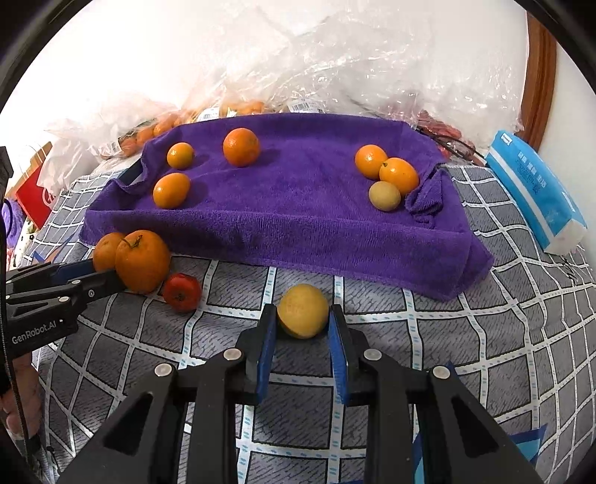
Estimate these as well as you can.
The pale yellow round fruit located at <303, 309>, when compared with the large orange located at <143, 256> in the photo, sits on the right.
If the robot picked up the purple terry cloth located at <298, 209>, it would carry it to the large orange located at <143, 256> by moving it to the left in the frame.
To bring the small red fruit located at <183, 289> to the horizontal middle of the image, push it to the right.
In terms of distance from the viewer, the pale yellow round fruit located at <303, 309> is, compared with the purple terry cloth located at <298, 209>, closer.
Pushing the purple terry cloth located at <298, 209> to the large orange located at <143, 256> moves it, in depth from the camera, closer
